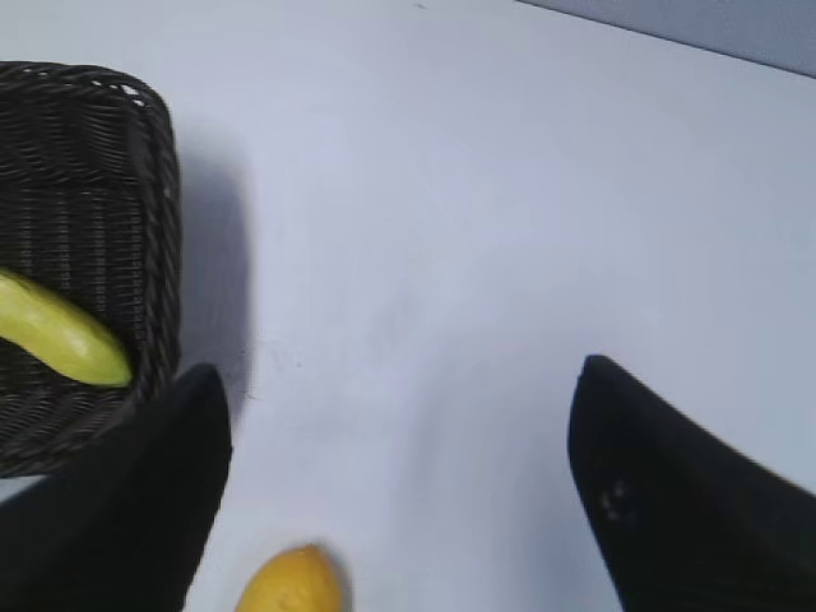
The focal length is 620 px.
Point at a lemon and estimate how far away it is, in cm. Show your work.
Location: (298, 580)
Edge pixels: (253, 578), (338, 578)
Apparent size = 338 − 253 = 85 px
Real size ≈ 5.0 cm
Distance from the camera = focal length × real size / apparent size = 620 × 5.0 / 85 = 36.5 cm
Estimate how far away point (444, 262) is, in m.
0.407
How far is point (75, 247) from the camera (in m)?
0.380
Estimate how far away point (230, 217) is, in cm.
39.5
